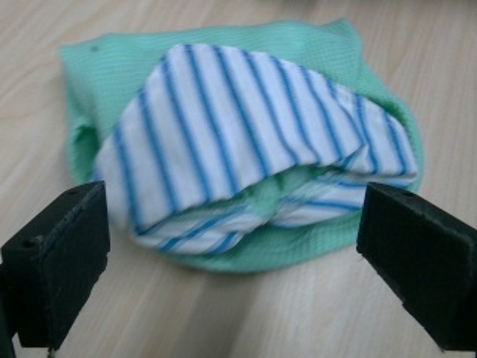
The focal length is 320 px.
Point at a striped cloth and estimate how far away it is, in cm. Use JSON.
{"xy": [237, 118], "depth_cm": 13.5}
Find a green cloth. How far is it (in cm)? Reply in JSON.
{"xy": [109, 63], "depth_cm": 14.9}
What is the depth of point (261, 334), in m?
0.140
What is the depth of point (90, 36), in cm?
19.1
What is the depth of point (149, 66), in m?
0.157
